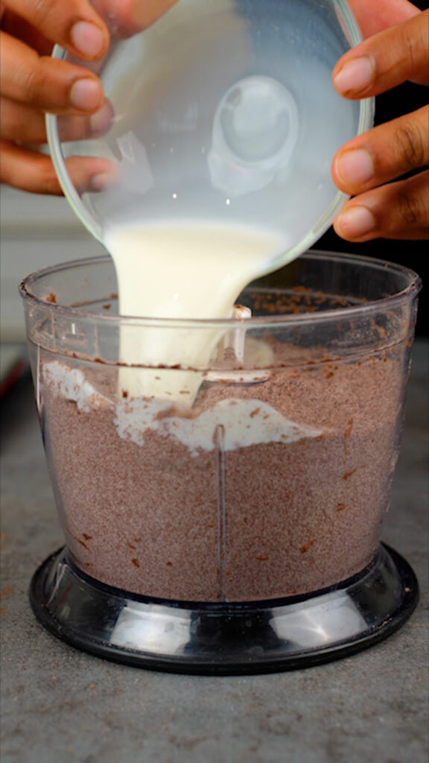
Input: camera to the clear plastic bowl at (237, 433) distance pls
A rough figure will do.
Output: 41 cm
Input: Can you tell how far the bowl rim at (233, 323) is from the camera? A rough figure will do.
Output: 39 cm
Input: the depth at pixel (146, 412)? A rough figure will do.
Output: 41 cm
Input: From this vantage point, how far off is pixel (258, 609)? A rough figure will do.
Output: 42 cm
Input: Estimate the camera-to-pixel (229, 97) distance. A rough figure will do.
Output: 45 cm
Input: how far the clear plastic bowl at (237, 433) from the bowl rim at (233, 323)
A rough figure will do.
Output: 4 cm
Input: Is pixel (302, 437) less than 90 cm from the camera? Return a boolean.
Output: true
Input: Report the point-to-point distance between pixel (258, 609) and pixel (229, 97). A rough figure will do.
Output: 17 cm
